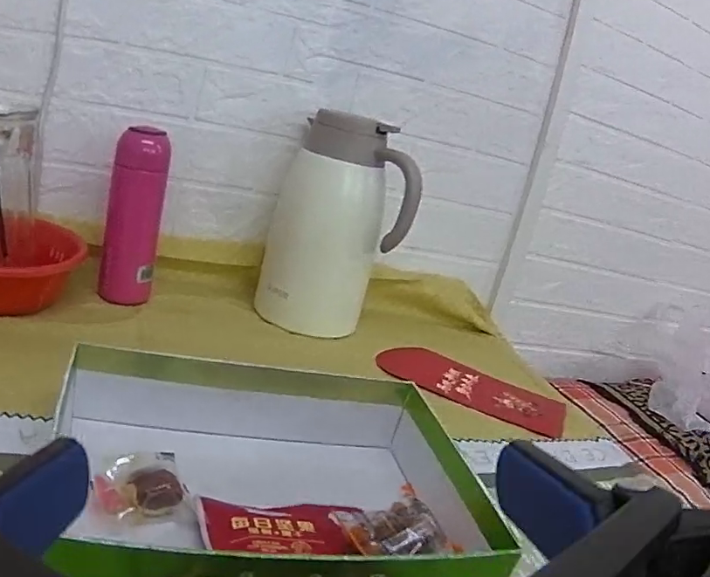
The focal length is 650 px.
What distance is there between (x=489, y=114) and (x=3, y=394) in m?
0.701

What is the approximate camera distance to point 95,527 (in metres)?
0.368

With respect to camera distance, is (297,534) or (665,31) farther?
(665,31)

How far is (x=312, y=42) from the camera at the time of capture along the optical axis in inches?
29.74

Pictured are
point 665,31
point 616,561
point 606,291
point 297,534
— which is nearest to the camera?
point 616,561

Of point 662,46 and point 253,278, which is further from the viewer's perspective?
point 662,46

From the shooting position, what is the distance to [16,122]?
567 millimetres

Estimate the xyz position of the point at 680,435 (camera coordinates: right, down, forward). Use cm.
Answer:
(51.9, 23.0, 92.2)

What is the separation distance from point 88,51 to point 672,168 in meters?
0.924

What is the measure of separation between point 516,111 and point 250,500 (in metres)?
0.669

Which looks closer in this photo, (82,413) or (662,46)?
(82,413)

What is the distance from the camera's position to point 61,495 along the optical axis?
11.5 centimetres

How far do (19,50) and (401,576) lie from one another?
0.669 metres

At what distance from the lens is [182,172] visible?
0.763m

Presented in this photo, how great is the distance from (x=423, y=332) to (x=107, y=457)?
0.504 meters

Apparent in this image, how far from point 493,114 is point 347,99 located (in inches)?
8.55

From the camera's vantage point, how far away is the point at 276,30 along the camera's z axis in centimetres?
73.5

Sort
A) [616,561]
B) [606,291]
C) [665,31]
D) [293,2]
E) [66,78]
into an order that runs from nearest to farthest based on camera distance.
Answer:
[616,561]
[66,78]
[293,2]
[665,31]
[606,291]

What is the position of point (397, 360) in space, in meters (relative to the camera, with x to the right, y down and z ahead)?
(0.050, 0.084, 0.752)

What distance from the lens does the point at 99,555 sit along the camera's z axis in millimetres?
281

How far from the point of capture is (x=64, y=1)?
63.7 cm

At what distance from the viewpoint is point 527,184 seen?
93.3cm

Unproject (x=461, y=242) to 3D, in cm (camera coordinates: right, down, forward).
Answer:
(15.4, -6.7, 93.2)
